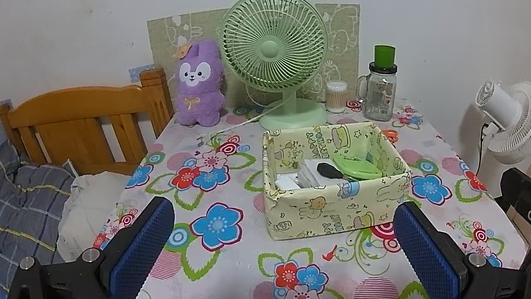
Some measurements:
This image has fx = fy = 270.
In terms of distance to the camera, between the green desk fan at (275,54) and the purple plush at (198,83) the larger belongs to the purple plush.
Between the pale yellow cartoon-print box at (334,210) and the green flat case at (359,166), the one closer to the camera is the pale yellow cartoon-print box.
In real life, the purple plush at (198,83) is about 9.1 inches long.
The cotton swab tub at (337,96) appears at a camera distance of 27.1 inches.
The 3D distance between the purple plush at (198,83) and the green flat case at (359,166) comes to 17.5 inches.
